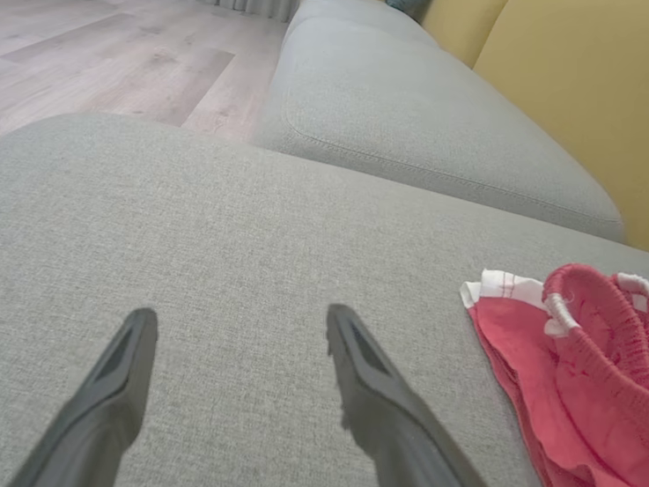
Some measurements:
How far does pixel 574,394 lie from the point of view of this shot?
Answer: 218 mm
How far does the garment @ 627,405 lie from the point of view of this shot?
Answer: 197 mm
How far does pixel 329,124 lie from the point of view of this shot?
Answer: 635 mm
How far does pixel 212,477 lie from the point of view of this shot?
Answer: 155 mm
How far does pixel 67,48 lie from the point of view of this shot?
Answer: 1629 mm
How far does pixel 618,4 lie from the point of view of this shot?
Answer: 984 mm
